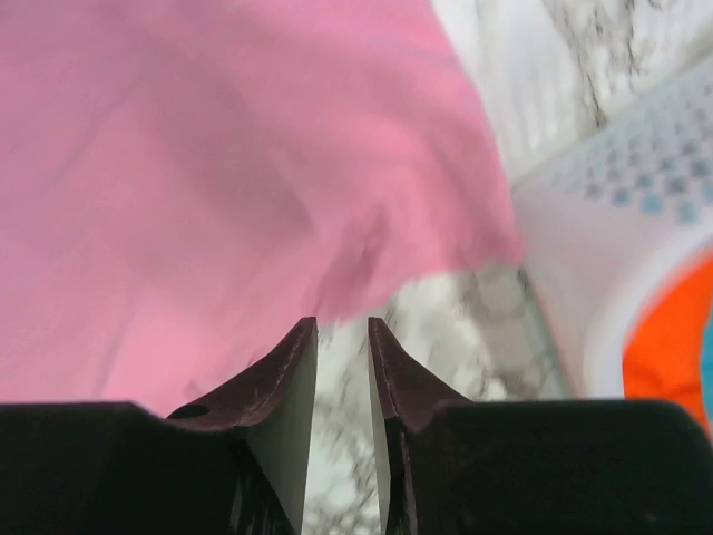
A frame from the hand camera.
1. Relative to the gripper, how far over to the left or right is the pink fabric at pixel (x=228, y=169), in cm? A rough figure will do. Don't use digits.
four centimetres to the left
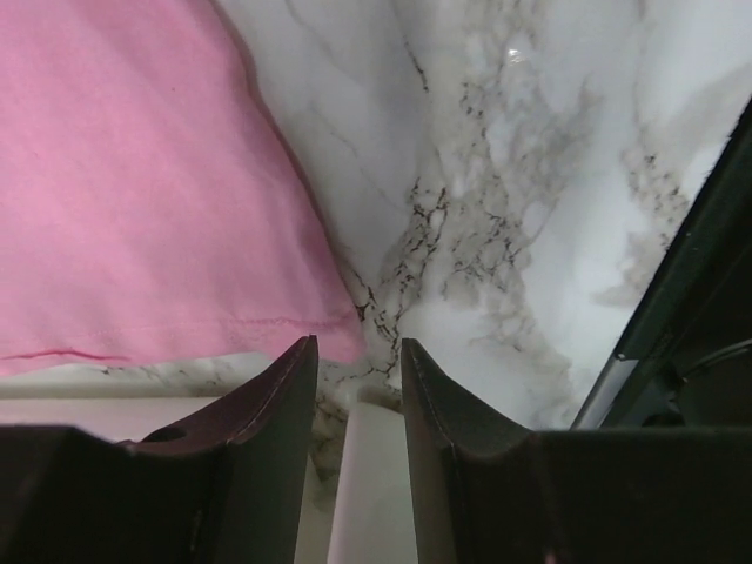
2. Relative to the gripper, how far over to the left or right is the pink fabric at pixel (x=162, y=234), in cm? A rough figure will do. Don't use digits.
six centimetres to the left
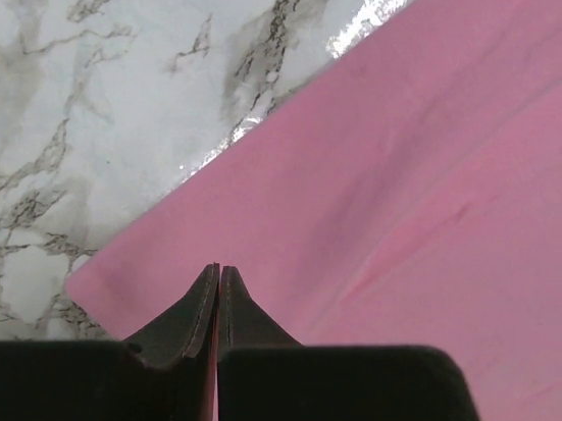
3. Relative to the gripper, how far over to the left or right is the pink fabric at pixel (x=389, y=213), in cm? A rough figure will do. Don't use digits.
nine centimetres to the right
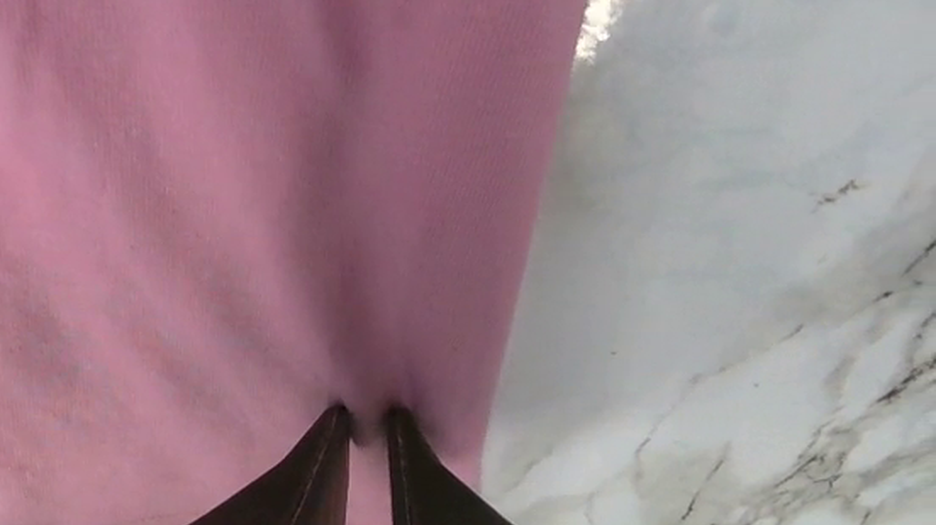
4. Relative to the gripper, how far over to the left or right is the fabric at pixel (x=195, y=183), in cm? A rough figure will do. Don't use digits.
three centimetres to the left
